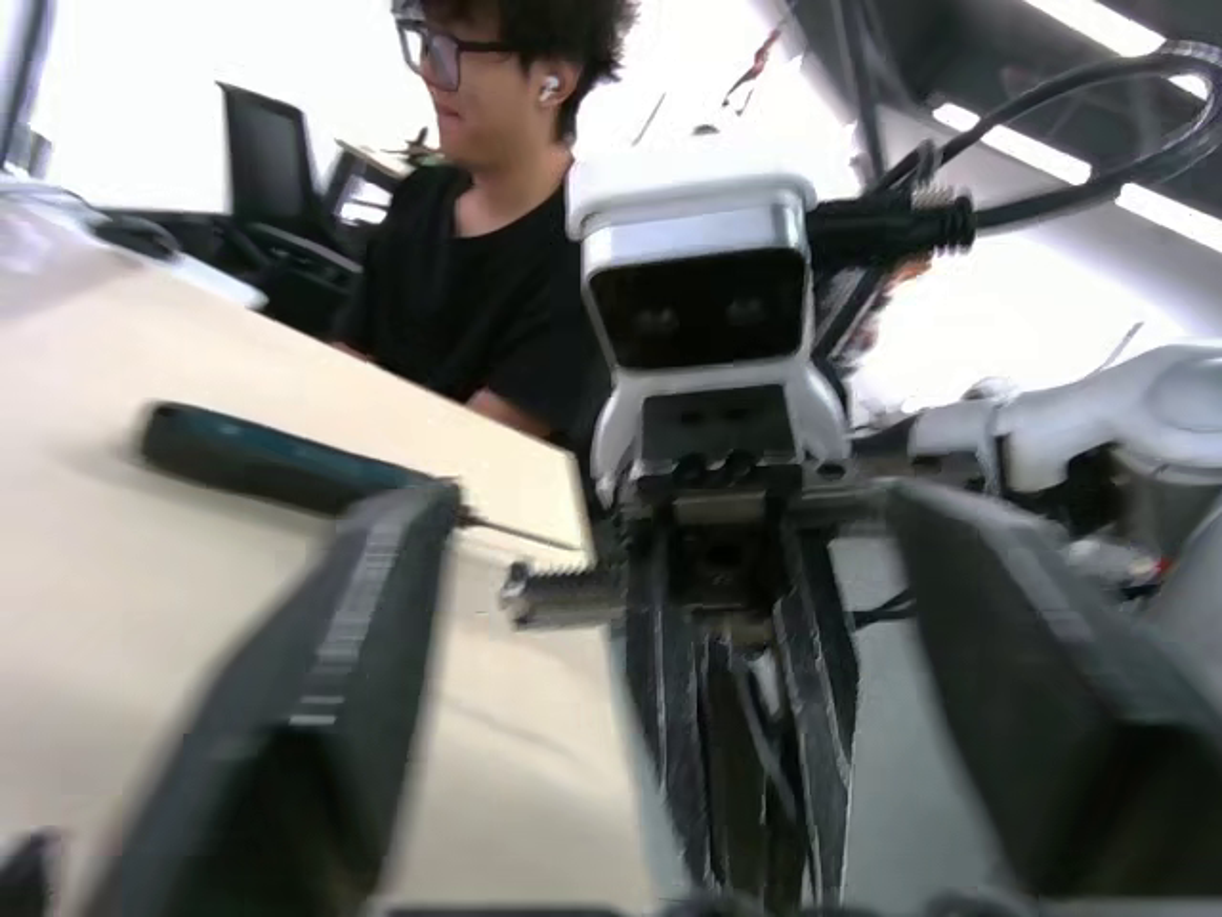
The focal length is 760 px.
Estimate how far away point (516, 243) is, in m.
0.896
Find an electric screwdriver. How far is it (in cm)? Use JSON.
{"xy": [289, 465], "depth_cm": 41.5}
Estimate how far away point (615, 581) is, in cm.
17.3
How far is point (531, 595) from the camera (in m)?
0.182
